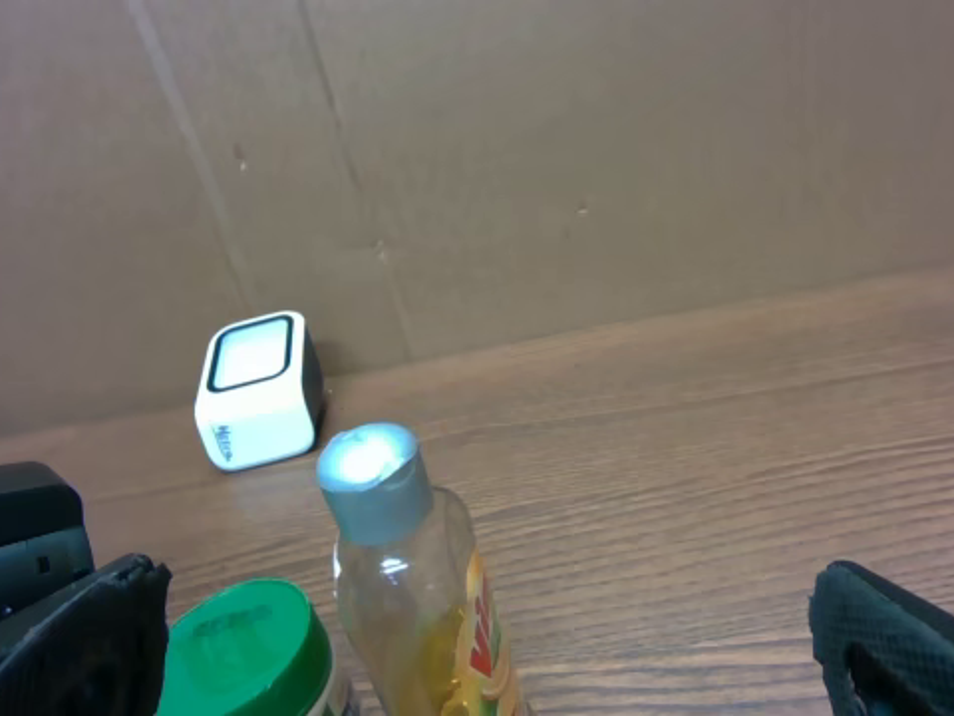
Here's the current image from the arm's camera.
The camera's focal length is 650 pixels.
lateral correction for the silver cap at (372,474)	Left.
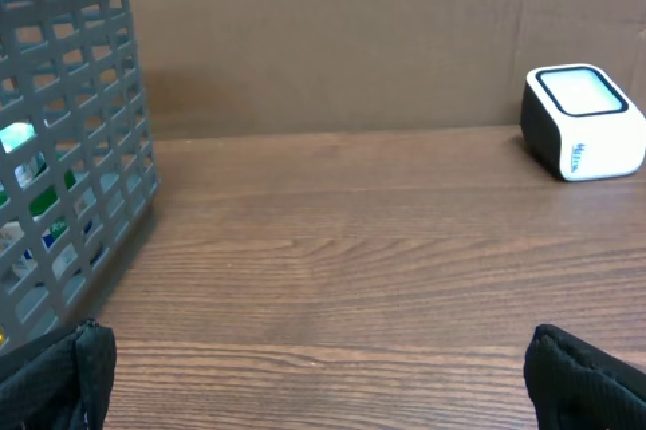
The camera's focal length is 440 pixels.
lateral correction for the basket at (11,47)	Left.
